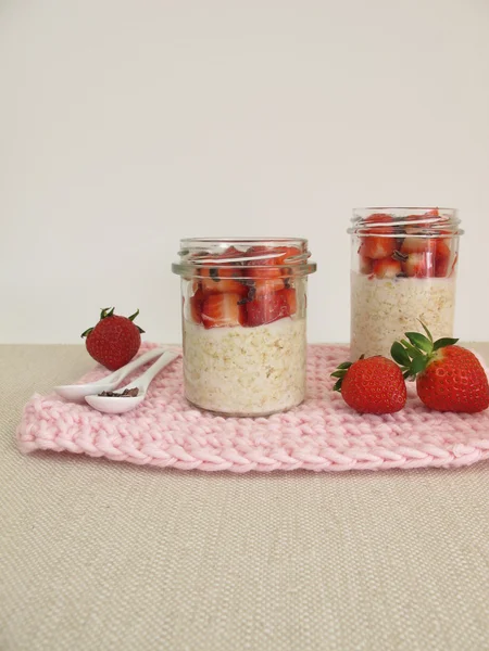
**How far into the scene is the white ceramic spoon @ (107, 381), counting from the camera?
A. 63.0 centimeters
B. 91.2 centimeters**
A

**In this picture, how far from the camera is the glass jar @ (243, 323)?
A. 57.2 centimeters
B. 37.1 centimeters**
A

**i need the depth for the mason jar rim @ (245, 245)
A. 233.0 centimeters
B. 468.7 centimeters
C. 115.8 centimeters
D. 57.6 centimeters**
D

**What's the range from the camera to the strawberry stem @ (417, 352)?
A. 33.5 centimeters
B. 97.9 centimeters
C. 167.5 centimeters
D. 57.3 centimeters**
D

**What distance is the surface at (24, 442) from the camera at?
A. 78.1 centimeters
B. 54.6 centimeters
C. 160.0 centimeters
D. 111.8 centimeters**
B

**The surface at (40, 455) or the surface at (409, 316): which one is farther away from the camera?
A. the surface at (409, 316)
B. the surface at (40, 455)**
A

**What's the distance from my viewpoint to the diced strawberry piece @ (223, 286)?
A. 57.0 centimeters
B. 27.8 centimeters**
A

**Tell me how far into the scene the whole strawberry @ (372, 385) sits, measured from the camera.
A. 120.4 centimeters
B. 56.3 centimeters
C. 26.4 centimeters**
B

